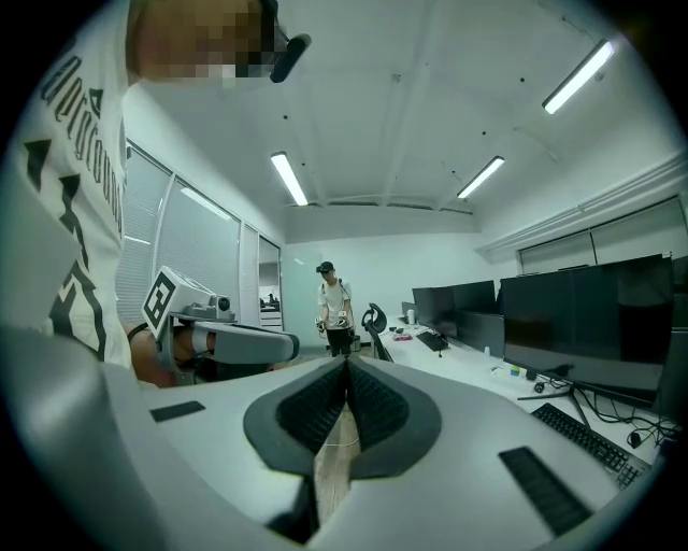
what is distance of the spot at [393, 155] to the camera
Depth: 227.3 centimetres.
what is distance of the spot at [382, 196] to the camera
Depth: 359.9 centimetres.
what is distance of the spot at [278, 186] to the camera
Depth: 305.5 centimetres.
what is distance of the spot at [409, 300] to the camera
Depth: 337.2 centimetres.
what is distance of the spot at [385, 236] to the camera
Depth: 370.1 centimetres.
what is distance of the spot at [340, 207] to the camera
Depth: 391.5 centimetres.
